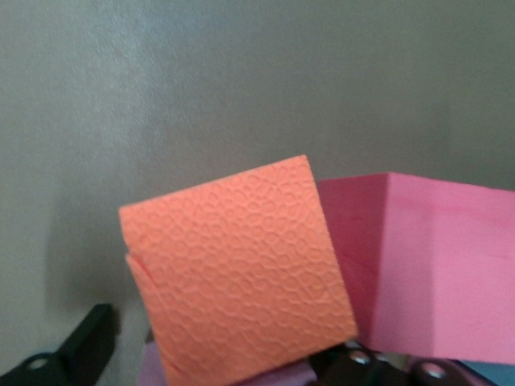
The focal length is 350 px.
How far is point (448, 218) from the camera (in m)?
0.11
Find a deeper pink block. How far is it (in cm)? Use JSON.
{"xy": [424, 245], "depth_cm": 11.2}
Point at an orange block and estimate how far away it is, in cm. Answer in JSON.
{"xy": [233, 261], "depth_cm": 9.9}
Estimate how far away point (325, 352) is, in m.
0.11
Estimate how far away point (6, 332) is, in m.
0.15
